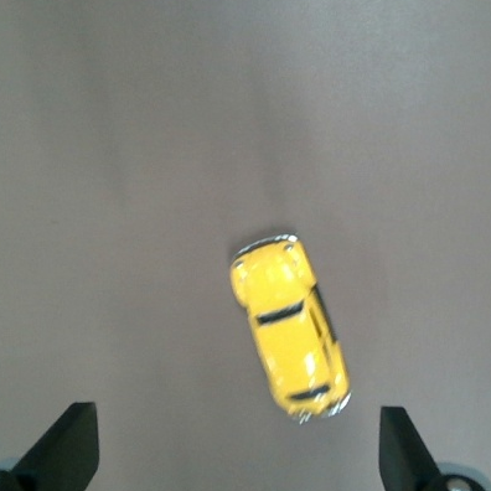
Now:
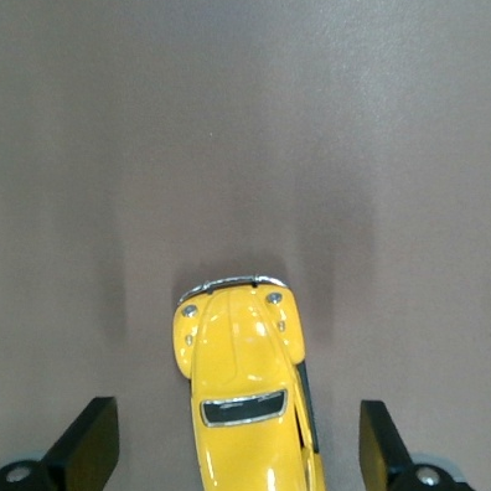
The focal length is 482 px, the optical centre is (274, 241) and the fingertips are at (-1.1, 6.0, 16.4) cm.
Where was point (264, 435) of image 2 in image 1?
[293, 328]
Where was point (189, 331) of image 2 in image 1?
[240, 277]
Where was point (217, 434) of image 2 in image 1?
[265, 332]
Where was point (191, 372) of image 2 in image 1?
[245, 302]
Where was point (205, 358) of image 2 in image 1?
[252, 291]
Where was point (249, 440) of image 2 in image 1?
[285, 332]
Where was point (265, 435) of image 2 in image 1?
[294, 328]
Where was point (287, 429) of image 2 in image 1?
[306, 323]
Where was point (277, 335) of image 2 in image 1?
[293, 270]
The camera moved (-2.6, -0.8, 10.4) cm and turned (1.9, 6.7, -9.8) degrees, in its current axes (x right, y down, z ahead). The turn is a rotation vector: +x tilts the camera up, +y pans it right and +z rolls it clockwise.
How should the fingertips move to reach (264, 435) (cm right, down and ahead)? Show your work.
Match in image 1: (293, 328)
Lens distortion: small
Without the rotation = (293, 328) rotated by (-1.9, -6.7, 9.8) degrees = (220, 342)
Shift in y = 342 - 435 = -93 px
Pixels from centre = 342 - 241 = 101 px
Depth = (focal length · move down - pixels from centre · move ahead) / shift = (482 · (-0.8) - 101 · 10.4) / (-93) = (-385.6 - 1050.4) / (-93) = -1436 / (-93) = 15.4 cm
Right of the camera = (x - centre x) · depth / focal length = (264 - 274) · 15.4 / 482 = -0.3 cm
Down from the camera = (y - centre y) · depth / focal length = (435 - 241) · 15.4 / 482 = 6.2 cm
Offset = (right, down, depth) - fingertips = (-0.3, 6.2, 15.4) - (-1.1, 6.0, 16.4) = (0.8, 0.2, -1.0) cm
Is that point where the fingertips would close? yes
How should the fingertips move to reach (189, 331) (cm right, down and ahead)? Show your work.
Match in image 1: (240, 277)
Lens distortion: small
Without the rotation = (240, 277) rotated by (-1.9, -6.7, 9.8) degrees = (176, 282)
Shift in y = 282 - 331 = -49 px
Pixels from centre = 282 - 241 = 41 px
Depth = (focal length · move down - pixels from centre · move ahead) / shift = (482 · (-0.8) - 41 · 10.4) / (-49) = (-385.6 - 426.4) / (-49) = -812 / (-49) = 16.6 cm
Right of the camera = (x - centre x) · depth / focal length = (189 - 274) · 16.6 / 482 = -2.9 cm
Down from the camera = (y - centre y) · depth / focal length = (331 - 241) · 16.6 / 482 = 3.1 cm
Offset = (right, down, depth) - fingertips = (-2.9, 3.1, 16.6) - (-1.1, 6.0, 16.4) = (-1.8, -2.9, 0.2) cm
Is that point where the fingertips would close? no
